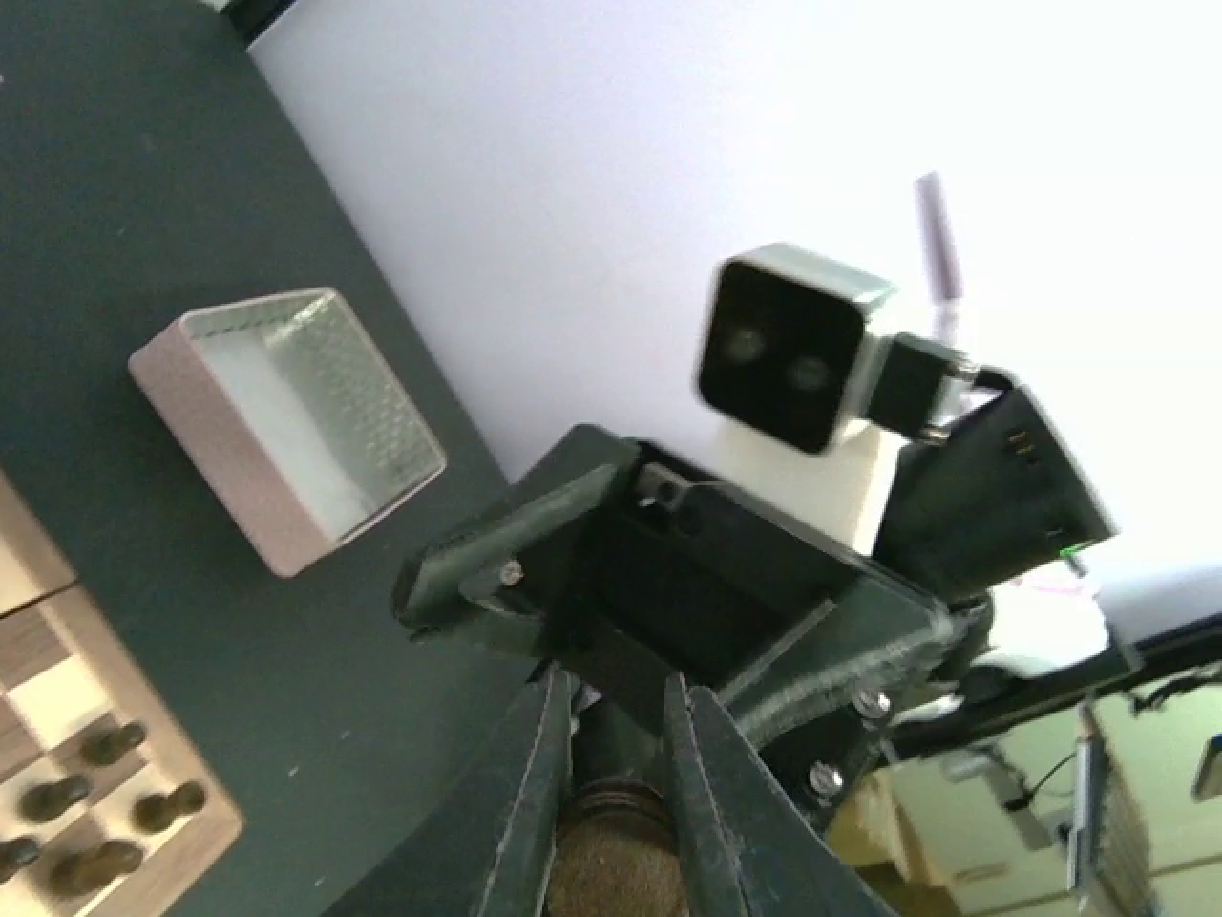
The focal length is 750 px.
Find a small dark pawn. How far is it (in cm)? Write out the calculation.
Pixel: (159, 810)
Opposite edges: (134, 820), (207, 796)
Span in the image = √((207 - 134)² + (820 - 796)²) = 77 px
Physical span ≈ 3.4 cm
Distance = focal length · physical span / span in the image = 750 · 3.4 / 77 = 33.1 cm
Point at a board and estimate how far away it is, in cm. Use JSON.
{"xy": [73, 686], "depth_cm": 32.8}
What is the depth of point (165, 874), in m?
0.326
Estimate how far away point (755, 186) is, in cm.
72.4
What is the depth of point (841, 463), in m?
0.192
